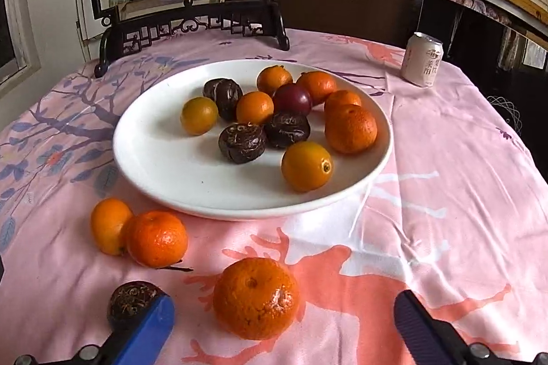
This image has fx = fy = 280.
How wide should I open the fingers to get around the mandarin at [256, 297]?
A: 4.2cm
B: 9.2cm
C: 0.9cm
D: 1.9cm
A
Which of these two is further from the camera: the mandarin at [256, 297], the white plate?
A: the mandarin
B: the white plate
B
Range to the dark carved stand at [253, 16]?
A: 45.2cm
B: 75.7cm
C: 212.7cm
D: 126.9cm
A
